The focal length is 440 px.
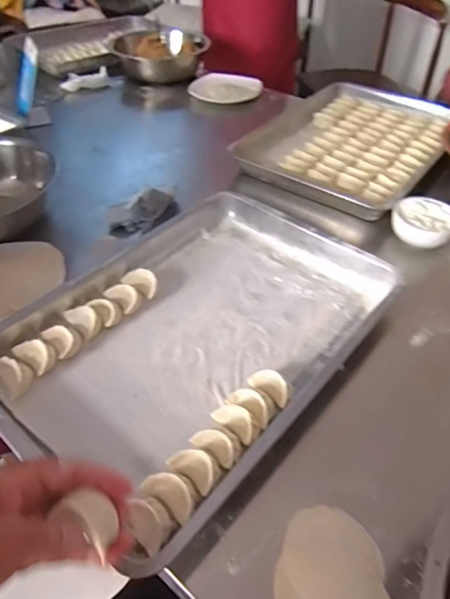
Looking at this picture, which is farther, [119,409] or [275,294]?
[275,294]

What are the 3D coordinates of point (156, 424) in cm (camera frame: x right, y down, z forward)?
(-7.7, 14.1, 49.3)

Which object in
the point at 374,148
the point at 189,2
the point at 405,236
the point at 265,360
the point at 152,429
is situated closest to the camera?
the point at 152,429

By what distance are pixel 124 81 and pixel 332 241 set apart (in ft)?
3.02

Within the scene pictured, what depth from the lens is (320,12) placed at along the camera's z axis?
2150 millimetres

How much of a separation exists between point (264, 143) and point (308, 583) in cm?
81.7

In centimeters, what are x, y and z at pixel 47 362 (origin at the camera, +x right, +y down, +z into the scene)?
(-21.5, 7.6, 53.1)

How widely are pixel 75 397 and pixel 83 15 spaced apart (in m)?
2.54

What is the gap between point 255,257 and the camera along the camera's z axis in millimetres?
688

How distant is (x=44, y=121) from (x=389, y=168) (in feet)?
2.67

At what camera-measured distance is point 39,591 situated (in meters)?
0.92

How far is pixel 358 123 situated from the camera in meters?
1.02

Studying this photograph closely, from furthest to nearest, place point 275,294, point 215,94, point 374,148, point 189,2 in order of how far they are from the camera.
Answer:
point 189,2, point 215,94, point 374,148, point 275,294

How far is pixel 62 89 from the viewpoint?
1185mm

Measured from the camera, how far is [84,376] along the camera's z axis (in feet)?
1.75

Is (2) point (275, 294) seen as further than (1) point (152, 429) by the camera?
Yes

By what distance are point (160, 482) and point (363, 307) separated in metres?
0.36

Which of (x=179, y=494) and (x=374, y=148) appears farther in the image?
(x=374, y=148)

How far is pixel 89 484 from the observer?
310mm

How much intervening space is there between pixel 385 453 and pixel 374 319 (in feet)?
0.51

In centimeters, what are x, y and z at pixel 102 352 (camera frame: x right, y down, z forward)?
(-15.5, 6.8, 55.8)

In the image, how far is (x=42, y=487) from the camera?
288 mm

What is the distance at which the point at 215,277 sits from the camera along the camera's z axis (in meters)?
0.66
